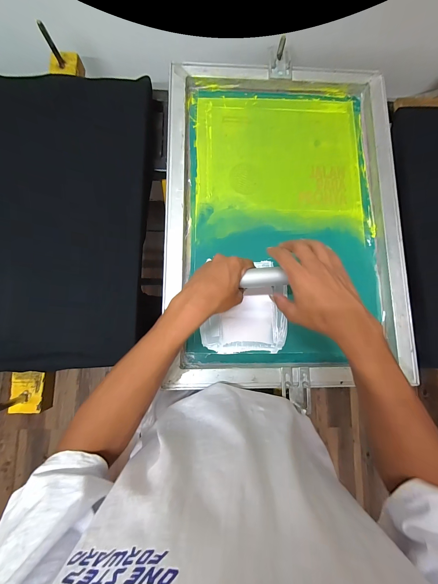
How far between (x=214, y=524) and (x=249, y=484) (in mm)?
50

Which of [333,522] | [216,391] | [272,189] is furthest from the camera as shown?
[272,189]

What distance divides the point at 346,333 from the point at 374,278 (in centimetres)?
29.2

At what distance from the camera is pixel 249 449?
26.5 centimetres

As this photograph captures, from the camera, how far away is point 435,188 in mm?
494

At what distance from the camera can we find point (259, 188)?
50.7 centimetres

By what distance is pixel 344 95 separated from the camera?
54.6cm

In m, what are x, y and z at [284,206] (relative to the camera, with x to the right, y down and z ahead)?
(0.138, -0.179, 0.503)

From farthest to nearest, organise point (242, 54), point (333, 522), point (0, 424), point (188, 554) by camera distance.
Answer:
point (0, 424) > point (242, 54) > point (333, 522) > point (188, 554)

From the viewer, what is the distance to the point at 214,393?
0.376 m

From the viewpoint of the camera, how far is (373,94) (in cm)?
52.6

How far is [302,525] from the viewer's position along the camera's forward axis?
0.617 ft

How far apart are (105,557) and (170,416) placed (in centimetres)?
18.7

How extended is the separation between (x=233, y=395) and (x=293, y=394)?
4.83 inches

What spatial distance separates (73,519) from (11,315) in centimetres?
42.8

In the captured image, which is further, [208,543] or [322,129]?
[322,129]

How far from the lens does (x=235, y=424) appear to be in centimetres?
30.2

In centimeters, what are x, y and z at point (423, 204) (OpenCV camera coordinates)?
(43.0, -18.5, 50.6)

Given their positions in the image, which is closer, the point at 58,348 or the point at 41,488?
the point at 41,488

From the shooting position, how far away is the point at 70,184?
0.639m

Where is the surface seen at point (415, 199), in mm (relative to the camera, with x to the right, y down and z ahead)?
(421, -198, 516)

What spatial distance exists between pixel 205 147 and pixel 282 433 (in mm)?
546

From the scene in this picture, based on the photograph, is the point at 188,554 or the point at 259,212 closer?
the point at 188,554
